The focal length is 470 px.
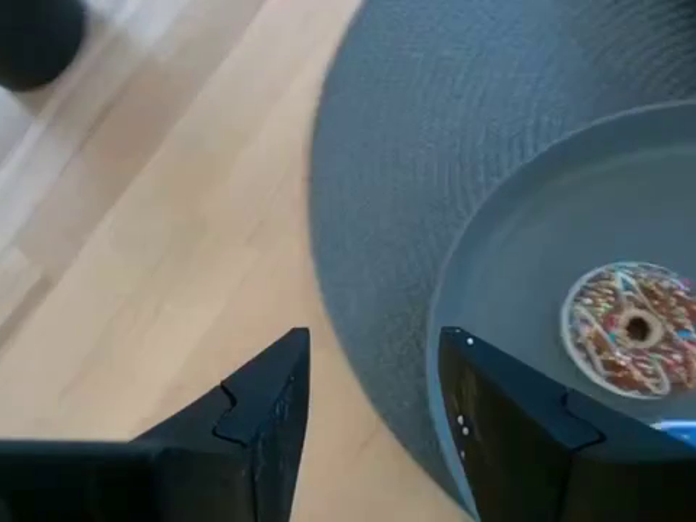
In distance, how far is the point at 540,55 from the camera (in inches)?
8.76

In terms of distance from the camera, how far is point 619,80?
21.2 centimetres

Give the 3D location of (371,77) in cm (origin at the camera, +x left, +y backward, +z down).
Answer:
(-1.1, -23.7, -9.2)

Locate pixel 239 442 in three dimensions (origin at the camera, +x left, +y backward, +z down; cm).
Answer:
(1.4, -5.9, 2.3)

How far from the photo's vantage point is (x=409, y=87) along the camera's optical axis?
231mm

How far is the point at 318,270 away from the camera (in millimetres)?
217

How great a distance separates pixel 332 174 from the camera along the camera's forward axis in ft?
0.746

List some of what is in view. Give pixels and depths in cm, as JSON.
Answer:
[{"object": "plate", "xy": [487, 247], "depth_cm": 19.8}]

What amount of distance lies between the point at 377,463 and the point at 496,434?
0.128m

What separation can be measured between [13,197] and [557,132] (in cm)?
29.6

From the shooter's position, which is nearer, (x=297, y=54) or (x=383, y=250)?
(x=383, y=250)

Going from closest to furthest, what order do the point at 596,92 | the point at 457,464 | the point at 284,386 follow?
the point at 284,386 → the point at 457,464 → the point at 596,92

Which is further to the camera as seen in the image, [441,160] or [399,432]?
[441,160]

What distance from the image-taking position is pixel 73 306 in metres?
0.239

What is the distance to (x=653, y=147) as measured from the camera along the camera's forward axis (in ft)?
0.638

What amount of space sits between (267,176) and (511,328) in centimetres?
13.5

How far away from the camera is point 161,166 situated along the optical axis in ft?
0.822

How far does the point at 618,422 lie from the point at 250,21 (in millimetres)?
270
